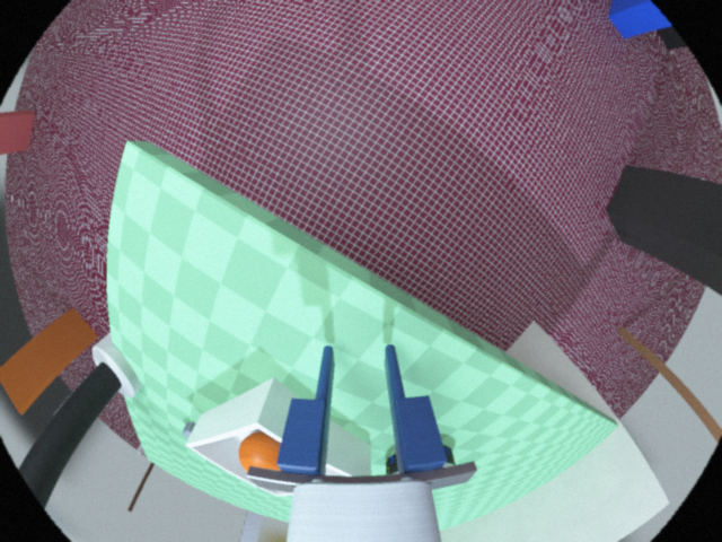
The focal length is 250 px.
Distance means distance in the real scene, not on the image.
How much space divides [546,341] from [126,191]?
47.26 inches

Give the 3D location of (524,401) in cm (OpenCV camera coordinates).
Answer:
(18.4, 14.7, 20.8)

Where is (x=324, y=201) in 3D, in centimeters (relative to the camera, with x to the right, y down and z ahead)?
(-11.3, -21.4, 73.4)

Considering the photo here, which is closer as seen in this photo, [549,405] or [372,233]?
[549,405]

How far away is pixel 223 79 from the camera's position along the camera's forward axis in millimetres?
566

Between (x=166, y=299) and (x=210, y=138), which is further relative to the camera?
(x=210, y=138)

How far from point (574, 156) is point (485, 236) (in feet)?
1.79

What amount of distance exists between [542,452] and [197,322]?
22.46 inches

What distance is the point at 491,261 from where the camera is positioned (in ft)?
2.62

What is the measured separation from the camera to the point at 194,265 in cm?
15.2

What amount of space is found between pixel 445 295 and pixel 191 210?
0.83 metres

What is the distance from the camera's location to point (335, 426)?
0.21 metres

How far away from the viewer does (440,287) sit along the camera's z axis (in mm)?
837

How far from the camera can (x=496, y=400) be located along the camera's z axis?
20.3 centimetres

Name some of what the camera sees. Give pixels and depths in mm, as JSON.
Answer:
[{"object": "tray", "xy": [270, 418], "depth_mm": 155}, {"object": "ball", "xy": [260, 451], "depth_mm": 179}]

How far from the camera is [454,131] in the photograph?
644 mm

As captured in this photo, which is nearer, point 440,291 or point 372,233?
point 372,233

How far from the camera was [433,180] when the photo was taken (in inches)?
27.74
